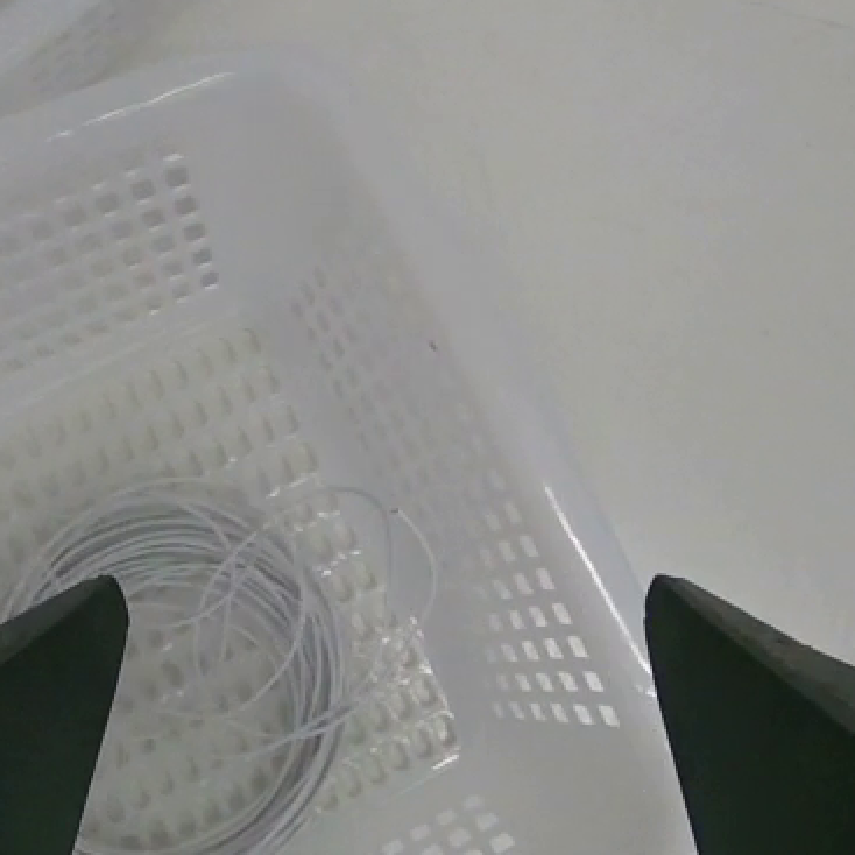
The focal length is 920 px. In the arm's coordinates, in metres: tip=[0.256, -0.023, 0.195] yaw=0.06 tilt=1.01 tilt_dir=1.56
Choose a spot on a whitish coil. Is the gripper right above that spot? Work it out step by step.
Whitish coil: pixel (271, 618)
Going straight down, the gripper lands at: (330, 600)
Error right in the image ≈ -0.020 m
Error up in the image ≈ -0.007 m
Image right, in the arm's axes = (cos(yaw), sin(yaw)) = (cos(0.06), sin(0.06)) = (0.998, 0.060)
Image up, in the arm's axes = (-sin(yaw), cos(yaw)) = (-0.060, 0.998)
Move = error right × image right + error up × image up = -0.020 × (0.998, 0.060) + (-0.007) × (-0.060, 0.998) = (-0.020, -0.008) m
Goal = tip + move = (0.256, -0.023) + (-0.020, -0.008) = (0.236, -0.031) m
Distance to move = √((-0.020)² + (-0.008)²) = 0.022 m
Lined up (within 0.02 m)? 0.022 ≥ 0.02, so no
